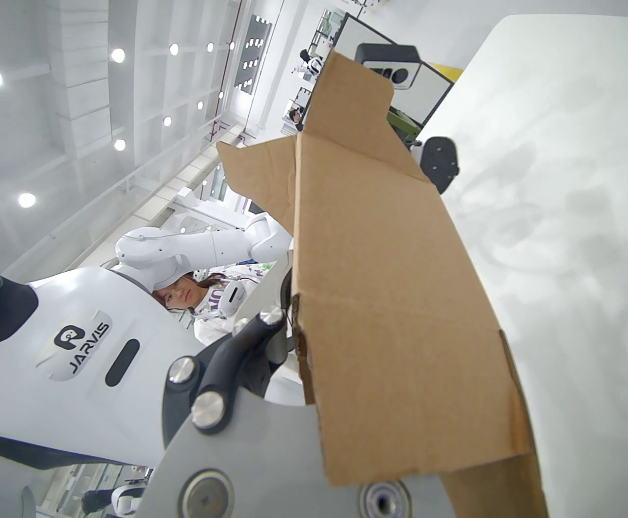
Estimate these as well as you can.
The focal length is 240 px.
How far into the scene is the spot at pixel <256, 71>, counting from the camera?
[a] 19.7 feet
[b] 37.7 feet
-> [a]
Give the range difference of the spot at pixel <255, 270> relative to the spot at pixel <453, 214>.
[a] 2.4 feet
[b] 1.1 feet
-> [a]
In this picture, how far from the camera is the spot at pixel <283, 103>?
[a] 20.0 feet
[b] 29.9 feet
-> [a]
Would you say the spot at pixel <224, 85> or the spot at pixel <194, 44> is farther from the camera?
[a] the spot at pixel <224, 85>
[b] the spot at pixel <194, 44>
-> [a]
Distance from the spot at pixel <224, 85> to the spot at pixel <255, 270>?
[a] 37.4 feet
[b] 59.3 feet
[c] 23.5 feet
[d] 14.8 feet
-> [c]
